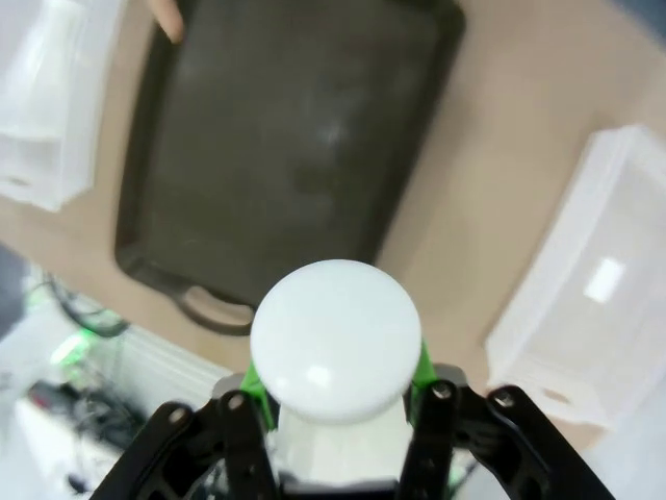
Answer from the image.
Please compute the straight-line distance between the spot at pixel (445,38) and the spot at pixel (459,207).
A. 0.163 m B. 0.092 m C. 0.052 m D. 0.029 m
A
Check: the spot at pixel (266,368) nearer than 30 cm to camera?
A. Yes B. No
A
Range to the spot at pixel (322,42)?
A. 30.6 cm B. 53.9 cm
A
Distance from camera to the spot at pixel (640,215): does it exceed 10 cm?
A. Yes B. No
A
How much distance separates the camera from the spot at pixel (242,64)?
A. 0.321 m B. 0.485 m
A
